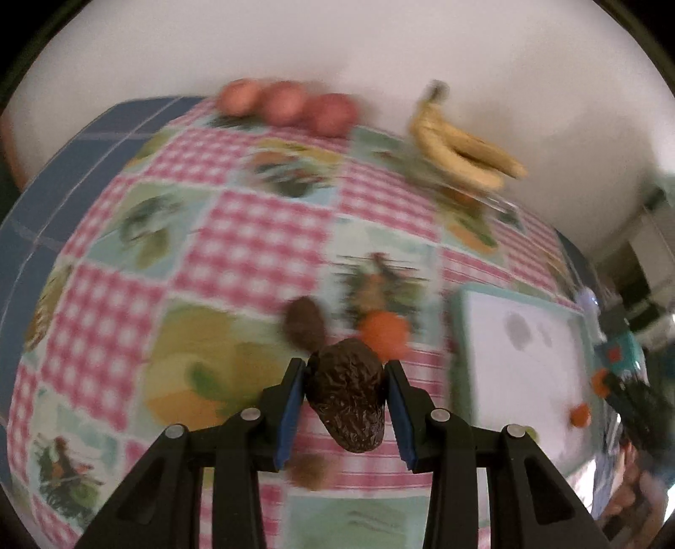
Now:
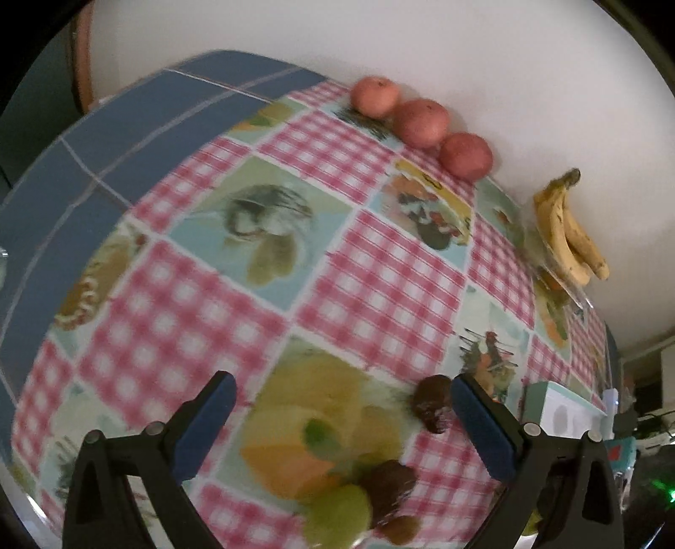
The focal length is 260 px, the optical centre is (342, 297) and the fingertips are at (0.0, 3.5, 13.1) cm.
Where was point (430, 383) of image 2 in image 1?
[295, 306]
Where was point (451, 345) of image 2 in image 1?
[326, 273]
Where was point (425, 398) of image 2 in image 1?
[291, 321]
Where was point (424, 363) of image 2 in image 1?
[295, 294]
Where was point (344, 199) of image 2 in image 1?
[207, 186]
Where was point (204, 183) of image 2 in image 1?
[107, 214]
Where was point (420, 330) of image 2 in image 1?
[287, 267]
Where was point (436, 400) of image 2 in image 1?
[301, 319]
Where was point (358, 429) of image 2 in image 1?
[237, 365]
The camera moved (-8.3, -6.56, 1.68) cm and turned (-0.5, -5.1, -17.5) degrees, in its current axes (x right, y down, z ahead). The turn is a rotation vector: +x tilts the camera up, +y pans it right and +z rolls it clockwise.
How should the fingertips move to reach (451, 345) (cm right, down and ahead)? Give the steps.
In image 1: (326, 273)
Lens distortion: too large to triangulate
Depth by eye ≈ 21.1 cm
Right of the camera ≈ 9.6 cm
Down from the camera ≈ 4.3 cm
Offset = (right, down, depth) - fingertips = (9.6, 4.3, 21.1) - (0.0, 3.5, 13.1) = (9.6, 0.8, 8.0) cm
If I closed now, would that point be between the fingertips? no
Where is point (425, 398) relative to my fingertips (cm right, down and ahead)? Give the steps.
In image 1: (291, 321)
Lens distortion: too large to triangulate
Depth by eye ≈ 16.4 cm
Right of the camera ≈ 5.8 cm
Down from the camera ≈ 7.0 cm
Offset = (right, down, depth) - fingertips = (5.8, 7.0, 16.4) - (0.0, 3.5, 13.1) = (5.8, 3.5, 3.3) cm
If I closed now, would that point be between the fingertips? no
